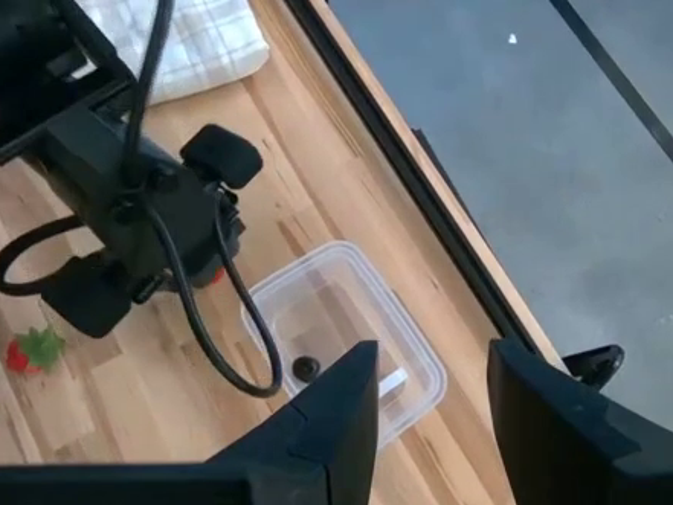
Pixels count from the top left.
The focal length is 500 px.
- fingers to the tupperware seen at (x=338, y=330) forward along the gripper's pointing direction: 34.2 centimetres.
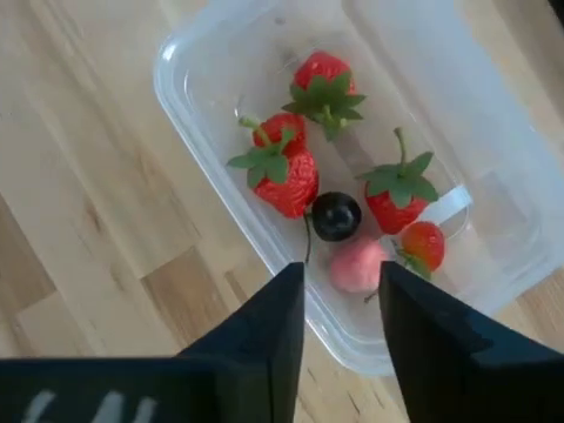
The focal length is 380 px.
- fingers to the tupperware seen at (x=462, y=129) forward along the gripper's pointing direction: 12.1 centimetres.
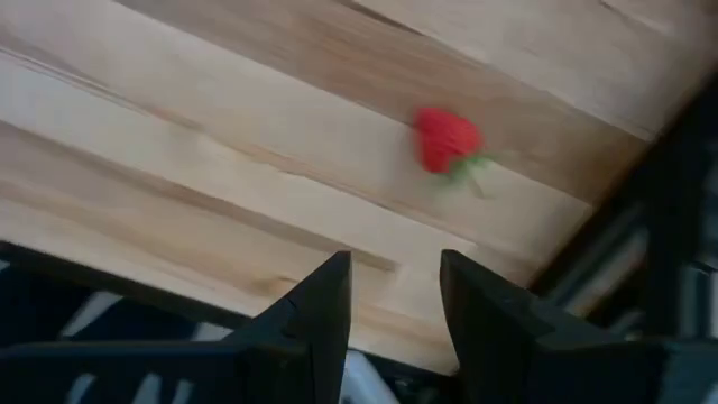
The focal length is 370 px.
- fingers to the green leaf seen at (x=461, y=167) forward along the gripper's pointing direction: 10.4 centimetres.
